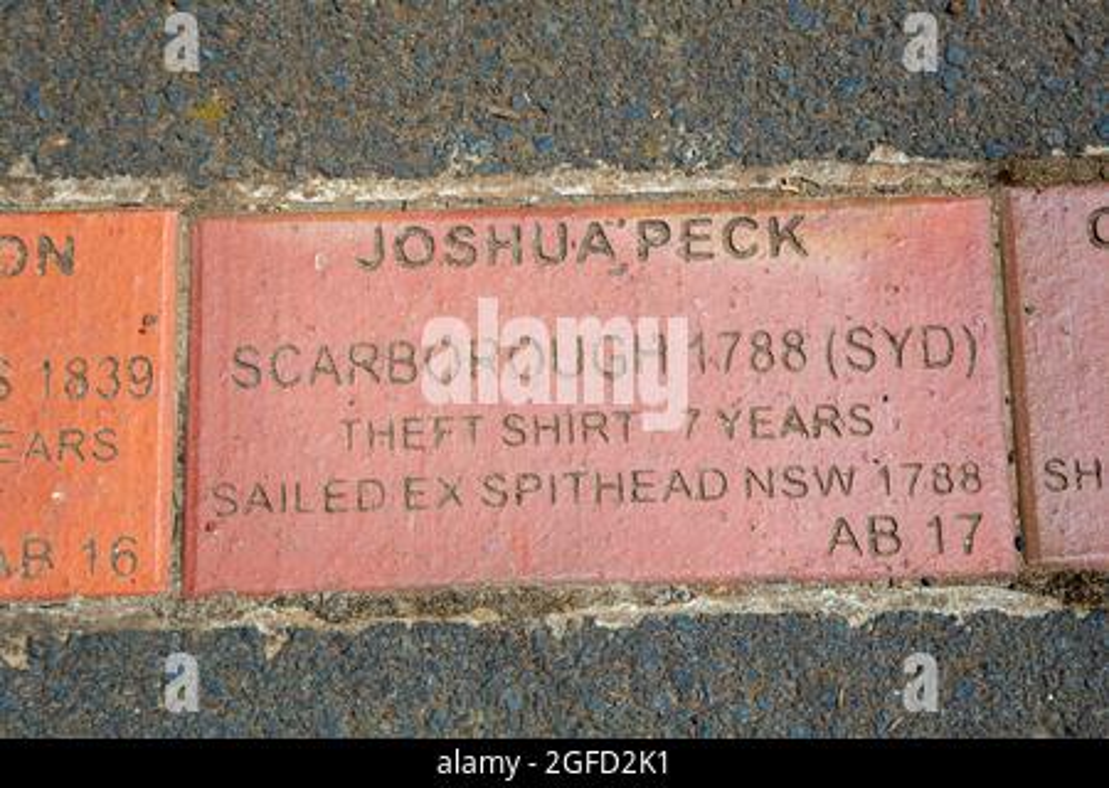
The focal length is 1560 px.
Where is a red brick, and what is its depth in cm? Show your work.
Pixel: (563, 525)
Edge pixels: (193, 414), (999, 385)
Size in pixels = sqrt((999 - 193)^2 + (414 - 385)^2) = 807 px
Real size: about 22.8 cm
Depth = focal length * real size / size in pixels = 1560 * 22.8 / 807 = 44.1 cm
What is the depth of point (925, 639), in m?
0.441
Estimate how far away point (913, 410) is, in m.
0.437
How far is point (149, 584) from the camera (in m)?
0.443
